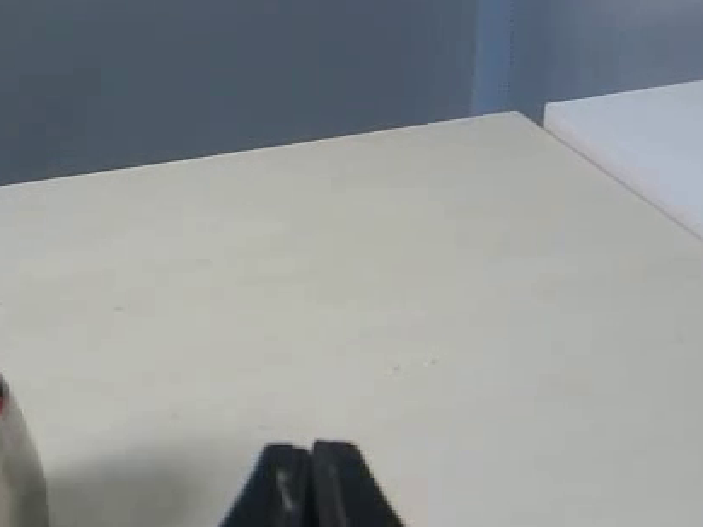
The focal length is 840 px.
In the comparison between the spot at pixel 232,4 and the spot at pixel 123,179, the closer to the camera is the spot at pixel 123,179.
From the viewpoint of this photo, the spot at pixel 683,196 is 59.1 cm away.
The spot at pixel 546,445 sits 39.0 cm from the camera.
From the camera's viewpoint, the farther of the spot at pixel 128,241 and the spot at pixel 350,393 is the spot at pixel 128,241.
